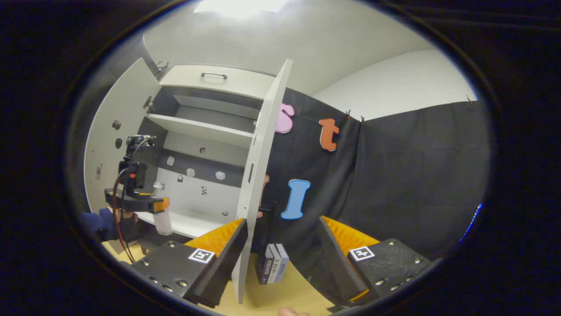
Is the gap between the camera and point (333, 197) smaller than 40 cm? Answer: Nope
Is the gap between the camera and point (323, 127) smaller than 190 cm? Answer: Yep
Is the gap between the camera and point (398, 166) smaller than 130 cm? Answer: Yep
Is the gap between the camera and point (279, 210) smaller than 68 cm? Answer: Nope
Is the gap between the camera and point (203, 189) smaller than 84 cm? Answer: Yep
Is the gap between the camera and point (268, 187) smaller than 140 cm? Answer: Yep
